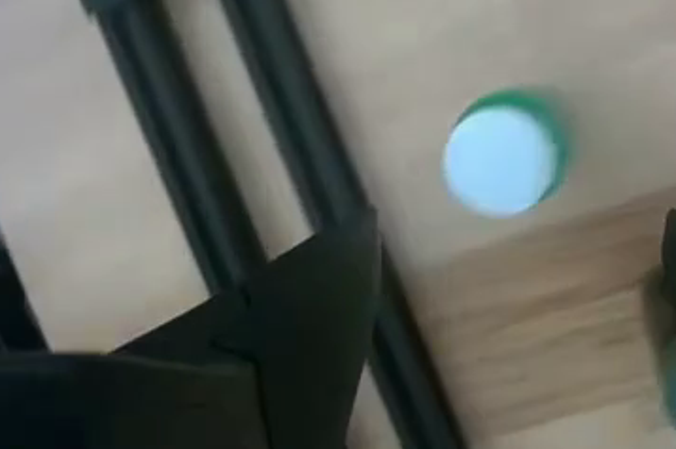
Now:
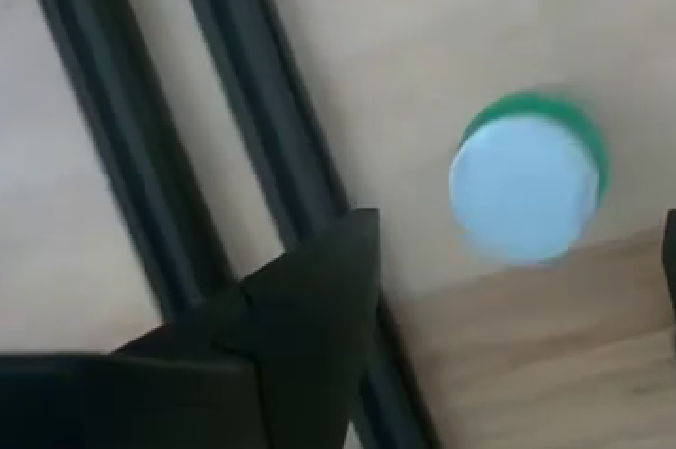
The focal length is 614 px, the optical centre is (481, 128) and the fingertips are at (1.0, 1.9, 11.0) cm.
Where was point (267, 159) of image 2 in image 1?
[296, 156]
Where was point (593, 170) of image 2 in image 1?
[554, 153]
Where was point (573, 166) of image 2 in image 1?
[538, 151]
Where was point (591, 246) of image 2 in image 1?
[567, 219]
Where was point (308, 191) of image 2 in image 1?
[331, 183]
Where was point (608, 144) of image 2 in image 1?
[577, 130]
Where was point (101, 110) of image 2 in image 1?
[154, 118]
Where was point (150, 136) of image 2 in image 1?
[196, 139]
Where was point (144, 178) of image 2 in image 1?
[192, 174]
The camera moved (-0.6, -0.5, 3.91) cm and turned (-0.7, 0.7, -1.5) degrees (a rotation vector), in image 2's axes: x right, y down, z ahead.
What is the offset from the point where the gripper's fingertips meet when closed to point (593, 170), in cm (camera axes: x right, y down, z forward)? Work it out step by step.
In image 1: (554, 153)
Lens distortion: small
Without the rotation = (554, 153) rotated by (0.7, -0.7, 1.5) degrees = (546, 147)
Parallax in x = 546 - 593 = -47 px
Pixels from centre = 546 - 481 = 65 px
Depth = (focal length * move right - pixels from centre * move ahead) / parallax = (614 * (-0.6) - 65 * 3.91) / (-47) = (-368.4 - 254.15) / (-47) = -622.55 / (-47) = 13.2 cm
Right of the camera = (x - centre x) * depth / focal length = (593 - 481) * 13.2 / 614 = 2.4 cm
Down from the camera = (y - centre y) * depth / focal length = (170 - 128) * 13.2 / 614 = 0.9 cm
From the fingertips = (right, down, depth) - fingertips = (2.4, 0.9, 13.2) - (1.0, 1.9, 11.0) = (1.4, -1.0, 2.2) cm
Between the fingers? no
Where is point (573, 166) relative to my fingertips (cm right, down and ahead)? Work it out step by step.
In image 1: (538, 151)
Lens distortion: small
Without the rotation = (538, 151) rotated by (0.7, -0.7, 1.5) degrees = (530, 145)
Parallax in x = 530 - 573 = -43 px
Pixels from centre = 530 - 481 = 49 px
Depth = (focal length * move right - pixels from centre * move ahead) / parallax = (614 * (-0.6) - 49 * 3.91) / (-43) = (-368.4 - 191.59) / (-43) = -559.99 / (-43) = 13.0 cm
Right of the camera = (x - centre x) * depth / focal length = (573 - 481) * 13.0 / 614 = 1.9 cm
Down from the camera = (y - centre y) * depth / focal length = (166 - 128) * 13.0 / 614 = 0.8 cm
From the fingertips = (right, down, depth) - fingertips = (1.9, 0.8, 13.0) - (1.0, 1.9, 11.0) = (0.9, -1.1, 2.0) cm
Between the fingers? no
